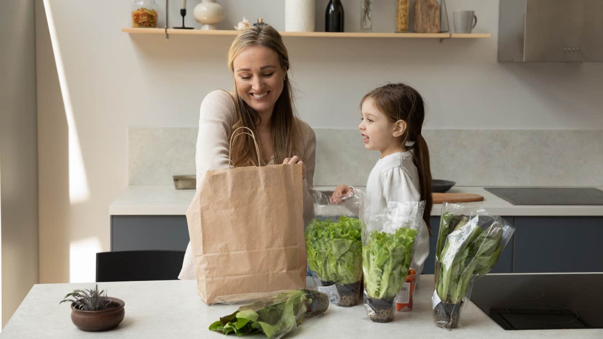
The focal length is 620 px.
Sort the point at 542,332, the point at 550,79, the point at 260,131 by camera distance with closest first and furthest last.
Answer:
the point at 542,332, the point at 260,131, the point at 550,79

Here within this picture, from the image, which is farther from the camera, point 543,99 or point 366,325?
point 543,99

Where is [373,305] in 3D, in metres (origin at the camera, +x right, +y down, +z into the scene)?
(0.15, 0.28, 1.29)

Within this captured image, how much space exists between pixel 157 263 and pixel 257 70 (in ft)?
2.36

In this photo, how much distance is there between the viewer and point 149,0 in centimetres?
303

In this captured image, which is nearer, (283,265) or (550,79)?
(283,265)

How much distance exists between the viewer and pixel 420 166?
1943 mm

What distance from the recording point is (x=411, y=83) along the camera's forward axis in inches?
129

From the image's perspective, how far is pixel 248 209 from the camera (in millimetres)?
1378

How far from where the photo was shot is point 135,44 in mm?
3150

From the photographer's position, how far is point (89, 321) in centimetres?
122

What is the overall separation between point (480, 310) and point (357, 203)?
37 centimetres

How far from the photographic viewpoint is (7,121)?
2746mm

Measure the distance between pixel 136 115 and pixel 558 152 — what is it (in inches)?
88.2

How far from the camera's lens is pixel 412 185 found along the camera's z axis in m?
1.89

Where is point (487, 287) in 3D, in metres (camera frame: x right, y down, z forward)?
(0.47, 0.30, 1.56)

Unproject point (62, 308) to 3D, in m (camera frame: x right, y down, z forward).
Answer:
(-0.53, 0.31, 1.38)

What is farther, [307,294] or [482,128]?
[482,128]

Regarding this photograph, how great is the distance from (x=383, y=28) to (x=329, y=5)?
34 cm

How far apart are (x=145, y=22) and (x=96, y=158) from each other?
744 mm

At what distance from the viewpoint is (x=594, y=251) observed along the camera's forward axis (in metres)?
2.81

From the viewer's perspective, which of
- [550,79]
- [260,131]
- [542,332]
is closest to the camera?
[542,332]

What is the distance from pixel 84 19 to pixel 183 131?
737 millimetres
